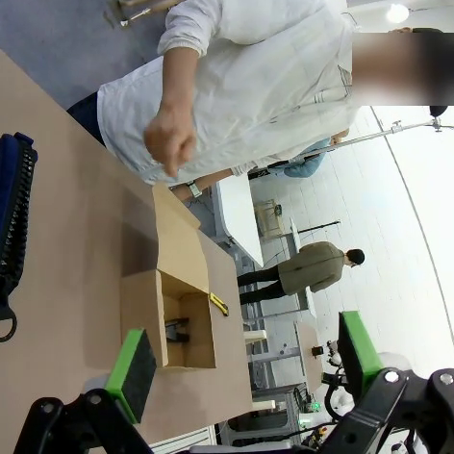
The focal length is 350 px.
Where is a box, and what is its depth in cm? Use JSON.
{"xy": [179, 294], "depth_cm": 81.1}
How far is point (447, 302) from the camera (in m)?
3.685
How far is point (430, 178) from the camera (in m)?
4.240
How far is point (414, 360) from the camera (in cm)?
363.3
